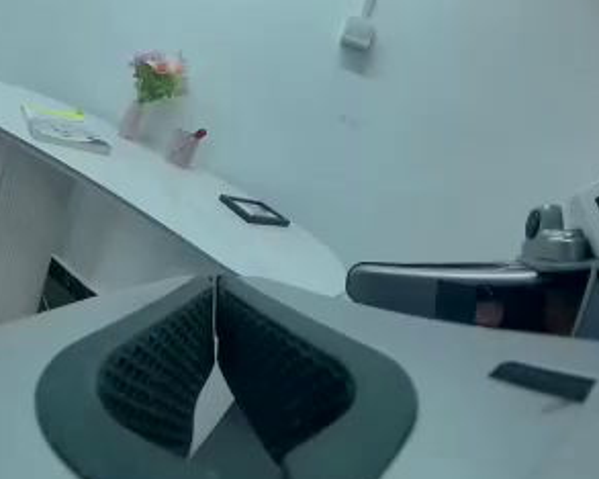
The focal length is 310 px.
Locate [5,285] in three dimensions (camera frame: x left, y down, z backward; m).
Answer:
(0.847, 0.216, -0.707)

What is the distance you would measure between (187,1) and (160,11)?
11.6 cm

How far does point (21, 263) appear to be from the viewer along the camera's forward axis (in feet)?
2.347

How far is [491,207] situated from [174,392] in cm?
108.3

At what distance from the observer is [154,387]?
0.274 feet

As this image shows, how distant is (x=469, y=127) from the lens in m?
0.912

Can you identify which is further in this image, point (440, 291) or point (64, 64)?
point (64, 64)

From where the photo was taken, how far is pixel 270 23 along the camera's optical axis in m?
0.852

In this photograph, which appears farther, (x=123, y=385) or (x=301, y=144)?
(x=301, y=144)

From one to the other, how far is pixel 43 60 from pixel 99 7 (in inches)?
15.16

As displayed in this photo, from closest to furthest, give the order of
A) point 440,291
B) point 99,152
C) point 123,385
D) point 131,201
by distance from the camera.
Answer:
point 123,385
point 440,291
point 131,201
point 99,152

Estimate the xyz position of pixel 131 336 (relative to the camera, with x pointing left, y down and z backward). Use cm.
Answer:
(4.0, 2.7, -7.3)

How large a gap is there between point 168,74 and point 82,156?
15.47 inches

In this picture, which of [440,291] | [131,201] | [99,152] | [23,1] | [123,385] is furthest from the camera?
[23,1]

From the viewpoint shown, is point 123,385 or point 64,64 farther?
point 64,64

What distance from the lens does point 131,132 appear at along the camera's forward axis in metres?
0.841

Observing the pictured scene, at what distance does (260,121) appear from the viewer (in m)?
0.932

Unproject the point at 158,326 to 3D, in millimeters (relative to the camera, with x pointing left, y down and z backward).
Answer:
(37, 26, -83)

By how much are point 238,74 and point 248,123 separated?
17.3cm

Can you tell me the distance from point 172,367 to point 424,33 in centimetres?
110.0

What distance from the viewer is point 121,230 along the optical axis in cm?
108.2

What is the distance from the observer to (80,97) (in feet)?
3.096

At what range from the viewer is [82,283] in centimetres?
116.2
